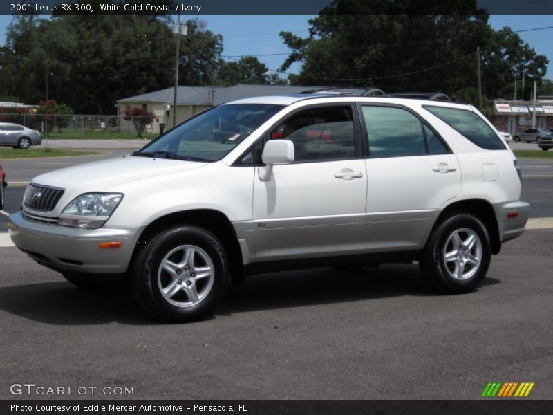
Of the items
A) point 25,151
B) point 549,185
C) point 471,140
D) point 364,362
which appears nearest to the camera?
point 364,362

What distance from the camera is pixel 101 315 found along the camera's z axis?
6516 millimetres

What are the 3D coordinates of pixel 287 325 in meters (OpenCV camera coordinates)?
(0.09, 0.95, 6.36)

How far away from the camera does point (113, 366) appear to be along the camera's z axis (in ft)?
16.8

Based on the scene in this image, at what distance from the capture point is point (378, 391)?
188 inches

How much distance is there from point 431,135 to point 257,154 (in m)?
1.93

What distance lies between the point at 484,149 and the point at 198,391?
174 inches

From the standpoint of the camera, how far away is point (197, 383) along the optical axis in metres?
4.83

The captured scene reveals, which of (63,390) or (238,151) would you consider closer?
(63,390)

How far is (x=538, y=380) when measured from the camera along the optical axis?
5.08m

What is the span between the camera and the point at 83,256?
5.92m

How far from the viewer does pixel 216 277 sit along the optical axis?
20.9 ft

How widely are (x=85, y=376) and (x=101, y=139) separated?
5760 cm

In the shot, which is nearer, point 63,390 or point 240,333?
point 63,390

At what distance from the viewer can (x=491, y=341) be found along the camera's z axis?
5949 mm

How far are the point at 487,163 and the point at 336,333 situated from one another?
272 cm

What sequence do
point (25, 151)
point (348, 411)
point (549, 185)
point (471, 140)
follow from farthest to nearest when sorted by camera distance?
point (25, 151) > point (549, 185) > point (471, 140) > point (348, 411)

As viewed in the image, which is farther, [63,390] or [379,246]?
[379,246]

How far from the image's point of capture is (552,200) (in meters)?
18.1

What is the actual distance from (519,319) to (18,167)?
77.0ft

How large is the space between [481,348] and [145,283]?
2558mm

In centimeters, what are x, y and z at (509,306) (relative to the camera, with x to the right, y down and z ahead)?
(211, 90, 715)

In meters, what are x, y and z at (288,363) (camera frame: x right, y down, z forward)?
(0.08, 1.04, 5.29)
